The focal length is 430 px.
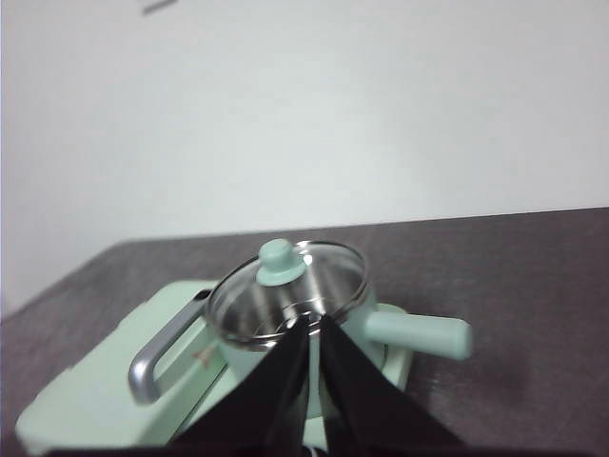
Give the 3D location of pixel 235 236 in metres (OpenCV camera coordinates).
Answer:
(-0.171, 0.021, 0.958)

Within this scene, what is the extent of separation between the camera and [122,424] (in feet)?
1.246

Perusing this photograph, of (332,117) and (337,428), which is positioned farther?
(332,117)

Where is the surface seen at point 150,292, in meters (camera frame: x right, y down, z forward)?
(-0.303, 0.124, 0.810)

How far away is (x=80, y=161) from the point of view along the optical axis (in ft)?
3.462

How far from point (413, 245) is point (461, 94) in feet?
0.810

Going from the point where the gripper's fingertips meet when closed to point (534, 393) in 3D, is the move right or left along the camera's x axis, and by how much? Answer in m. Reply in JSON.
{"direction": "right", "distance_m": 0.206}

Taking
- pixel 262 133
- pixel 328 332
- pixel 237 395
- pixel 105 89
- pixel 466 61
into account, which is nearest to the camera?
pixel 237 395

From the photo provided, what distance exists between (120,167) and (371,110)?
622mm

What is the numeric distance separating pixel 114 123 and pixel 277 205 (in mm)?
412

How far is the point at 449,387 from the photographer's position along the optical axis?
43.3 cm

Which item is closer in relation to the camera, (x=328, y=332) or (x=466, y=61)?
(x=328, y=332)

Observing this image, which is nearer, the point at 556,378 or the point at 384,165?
the point at 556,378

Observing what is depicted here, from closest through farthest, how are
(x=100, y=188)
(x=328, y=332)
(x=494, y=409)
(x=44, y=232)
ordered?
(x=328, y=332) → (x=494, y=409) → (x=100, y=188) → (x=44, y=232)

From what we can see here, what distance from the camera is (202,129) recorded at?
88.0 centimetres

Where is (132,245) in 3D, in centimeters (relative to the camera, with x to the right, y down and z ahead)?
(-45.1, 4.6, 108.2)

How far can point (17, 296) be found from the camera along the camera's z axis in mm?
1489

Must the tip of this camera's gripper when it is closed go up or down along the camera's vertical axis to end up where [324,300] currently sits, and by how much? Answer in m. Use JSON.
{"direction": "down", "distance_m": 0.047}

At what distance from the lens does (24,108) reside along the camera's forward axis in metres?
1.038

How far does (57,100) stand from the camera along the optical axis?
3.238ft

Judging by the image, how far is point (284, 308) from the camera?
1.477 ft

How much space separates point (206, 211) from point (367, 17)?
1.770 ft

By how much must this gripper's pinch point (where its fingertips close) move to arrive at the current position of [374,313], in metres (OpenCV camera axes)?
(0.053, 0.046, 0.251)

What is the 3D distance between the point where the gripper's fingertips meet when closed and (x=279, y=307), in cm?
33.7

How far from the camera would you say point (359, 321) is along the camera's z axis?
1.187 ft

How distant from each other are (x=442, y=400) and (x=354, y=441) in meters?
0.393

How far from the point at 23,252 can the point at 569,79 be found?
4.940 ft
